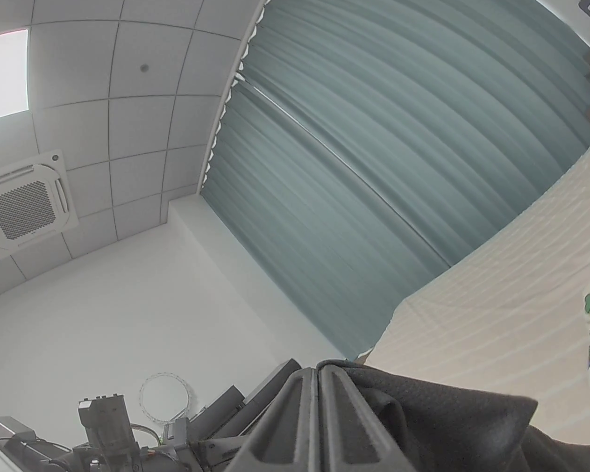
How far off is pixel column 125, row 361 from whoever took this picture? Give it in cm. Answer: 194.9 centimeters
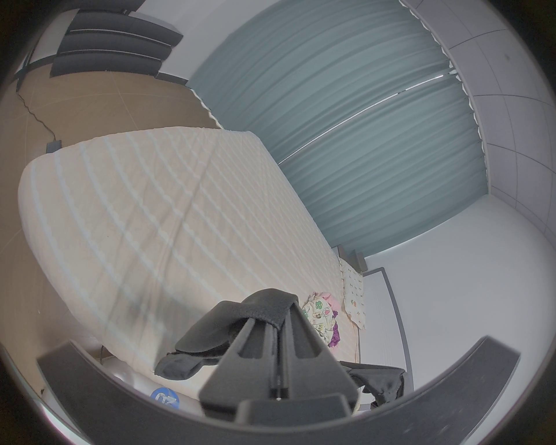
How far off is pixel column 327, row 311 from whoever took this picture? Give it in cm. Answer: 68.7 centimeters
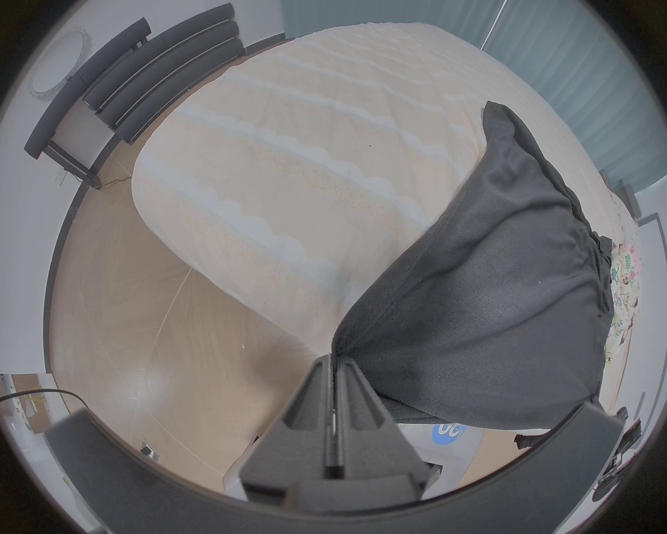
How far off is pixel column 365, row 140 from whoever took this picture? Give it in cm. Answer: 13.7 centimeters
